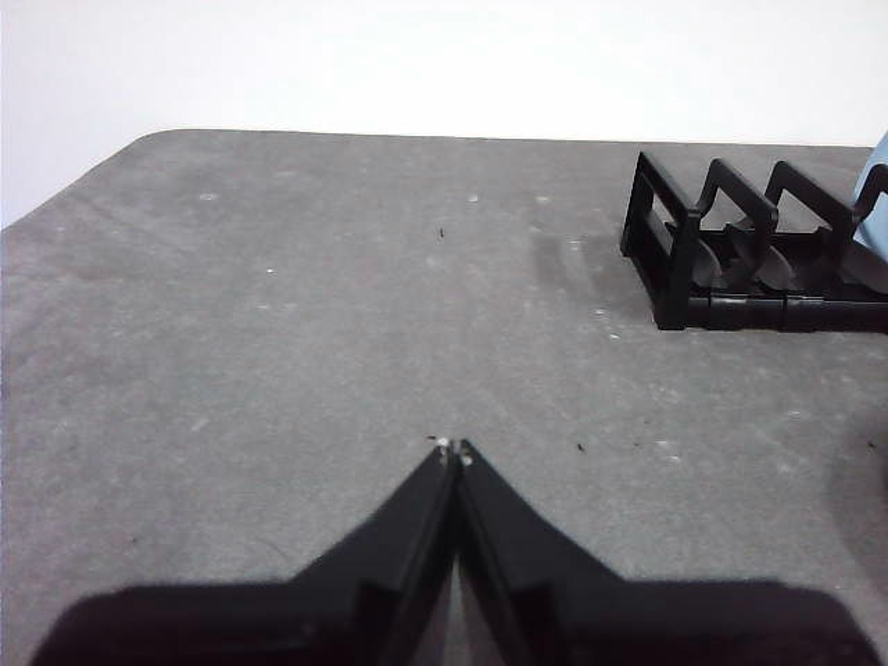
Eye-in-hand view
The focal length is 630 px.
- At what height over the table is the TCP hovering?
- approximately 116 millimeters
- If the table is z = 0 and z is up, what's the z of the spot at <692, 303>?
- approximately 17 millimeters
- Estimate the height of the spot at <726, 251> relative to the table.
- approximately 22 millimeters
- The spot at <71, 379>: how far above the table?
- approximately 0 millimeters
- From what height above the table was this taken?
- approximately 210 millimeters
